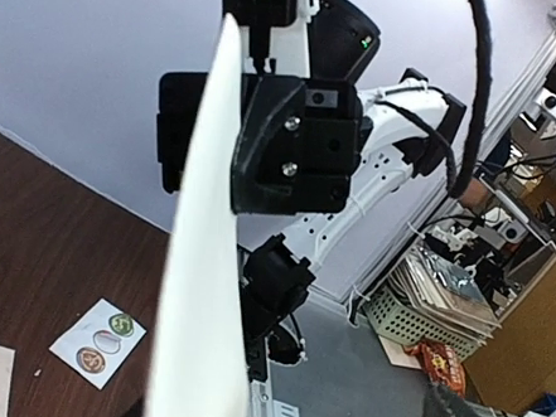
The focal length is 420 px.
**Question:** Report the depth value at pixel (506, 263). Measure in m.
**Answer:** 3.401

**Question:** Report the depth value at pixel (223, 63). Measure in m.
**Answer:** 0.124

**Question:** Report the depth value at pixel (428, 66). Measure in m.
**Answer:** 0.657

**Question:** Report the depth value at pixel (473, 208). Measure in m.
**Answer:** 0.767

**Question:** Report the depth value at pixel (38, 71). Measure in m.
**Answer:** 0.619

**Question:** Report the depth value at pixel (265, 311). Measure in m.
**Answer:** 0.551

